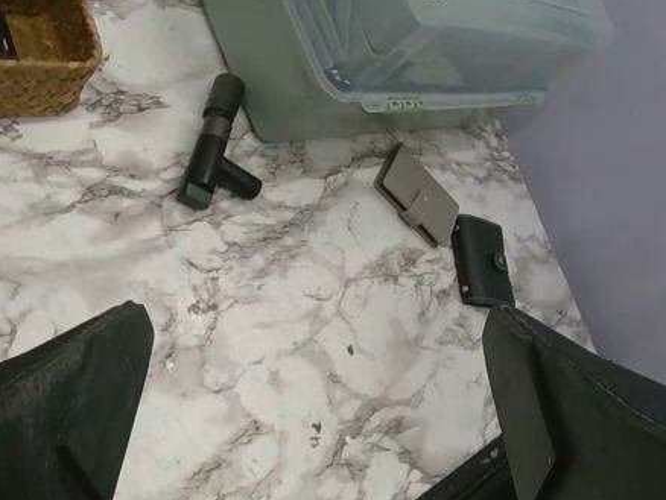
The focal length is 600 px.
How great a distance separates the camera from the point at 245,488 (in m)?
0.42

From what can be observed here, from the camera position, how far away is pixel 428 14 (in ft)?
1.34

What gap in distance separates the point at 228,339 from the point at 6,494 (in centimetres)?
36.1

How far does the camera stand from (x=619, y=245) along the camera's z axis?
81.8 centimetres

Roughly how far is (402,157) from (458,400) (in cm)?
26.2

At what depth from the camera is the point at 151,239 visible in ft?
1.43

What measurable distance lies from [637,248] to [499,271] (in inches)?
9.83

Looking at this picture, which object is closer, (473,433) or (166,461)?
(166,461)

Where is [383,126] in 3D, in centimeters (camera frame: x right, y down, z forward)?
(5.5, -13.3, 64.1)

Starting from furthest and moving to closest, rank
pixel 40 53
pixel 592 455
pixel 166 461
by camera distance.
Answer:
pixel 40 53 > pixel 166 461 > pixel 592 455

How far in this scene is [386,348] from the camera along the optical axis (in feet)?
1.82

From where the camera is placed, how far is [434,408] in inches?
22.46

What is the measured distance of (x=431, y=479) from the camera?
535 mm

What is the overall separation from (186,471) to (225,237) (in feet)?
0.58

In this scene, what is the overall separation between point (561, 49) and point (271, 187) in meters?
0.33

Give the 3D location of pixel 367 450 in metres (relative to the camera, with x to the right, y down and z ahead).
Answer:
(0.029, 0.168, 0.498)

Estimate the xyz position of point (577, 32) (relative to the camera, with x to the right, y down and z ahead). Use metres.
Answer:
(0.245, -0.218, 0.589)

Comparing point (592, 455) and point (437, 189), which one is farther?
point (437, 189)

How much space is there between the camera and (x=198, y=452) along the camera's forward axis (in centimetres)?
40.2

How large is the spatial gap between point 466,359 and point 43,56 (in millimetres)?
477

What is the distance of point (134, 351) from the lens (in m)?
0.14

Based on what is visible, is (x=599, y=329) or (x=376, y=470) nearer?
(x=376, y=470)

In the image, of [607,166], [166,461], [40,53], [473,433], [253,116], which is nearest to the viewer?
[166,461]
